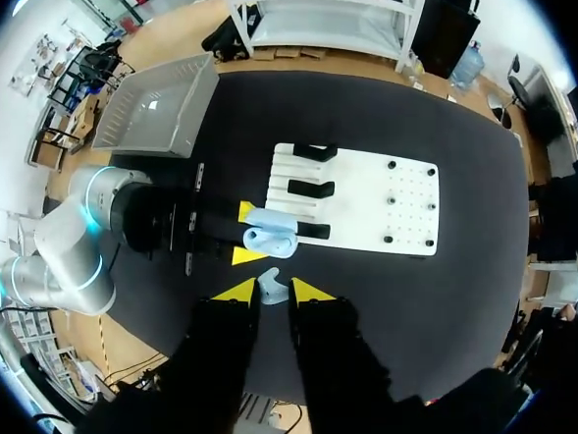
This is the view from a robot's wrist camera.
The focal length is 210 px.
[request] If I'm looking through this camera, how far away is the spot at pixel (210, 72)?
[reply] 13.2 inches
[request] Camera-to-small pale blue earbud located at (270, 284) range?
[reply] 4.3 inches
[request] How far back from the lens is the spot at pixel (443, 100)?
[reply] 12.2 inches
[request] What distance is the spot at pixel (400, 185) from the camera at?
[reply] 11.9 inches
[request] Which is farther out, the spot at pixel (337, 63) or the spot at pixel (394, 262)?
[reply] The spot at pixel (337, 63)
